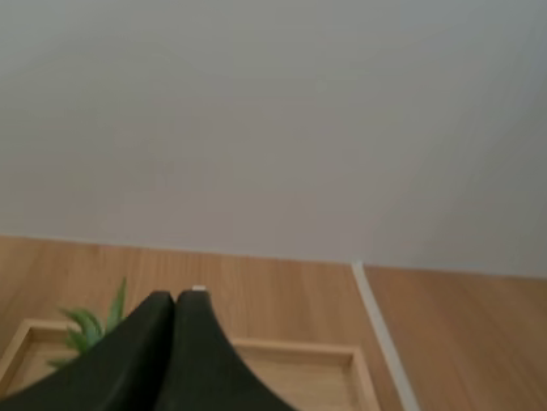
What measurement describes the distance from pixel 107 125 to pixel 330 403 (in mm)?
308

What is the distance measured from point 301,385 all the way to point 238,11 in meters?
0.31

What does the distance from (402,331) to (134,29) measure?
1.176 ft

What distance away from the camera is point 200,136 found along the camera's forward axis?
0.48 meters

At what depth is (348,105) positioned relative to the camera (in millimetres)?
476

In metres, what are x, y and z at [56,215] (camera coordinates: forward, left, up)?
(0.509, 0.223, -0.010)

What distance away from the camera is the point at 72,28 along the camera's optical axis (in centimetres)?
42.3

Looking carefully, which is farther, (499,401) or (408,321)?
(408,321)

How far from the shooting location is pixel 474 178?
52.3 cm

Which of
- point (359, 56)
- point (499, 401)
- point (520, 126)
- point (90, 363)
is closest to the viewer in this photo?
point (90, 363)

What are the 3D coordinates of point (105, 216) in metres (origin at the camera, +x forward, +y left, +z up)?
(0.514, 0.173, -0.012)

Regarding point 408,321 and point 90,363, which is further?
point 408,321

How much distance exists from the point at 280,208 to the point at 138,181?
14.7 centimetres

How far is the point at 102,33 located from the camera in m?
0.43

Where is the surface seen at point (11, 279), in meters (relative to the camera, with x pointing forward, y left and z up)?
(0.455, 0.242, -0.069)

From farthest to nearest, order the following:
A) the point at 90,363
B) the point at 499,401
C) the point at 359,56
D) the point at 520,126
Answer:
the point at 520,126 → the point at 359,56 → the point at 499,401 → the point at 90,363

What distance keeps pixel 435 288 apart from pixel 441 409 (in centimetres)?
16.3

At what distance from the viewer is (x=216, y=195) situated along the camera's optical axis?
512 mm

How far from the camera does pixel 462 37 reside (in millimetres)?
453

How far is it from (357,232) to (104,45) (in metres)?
0.31

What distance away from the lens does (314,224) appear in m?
0.54

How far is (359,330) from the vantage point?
0.46 m
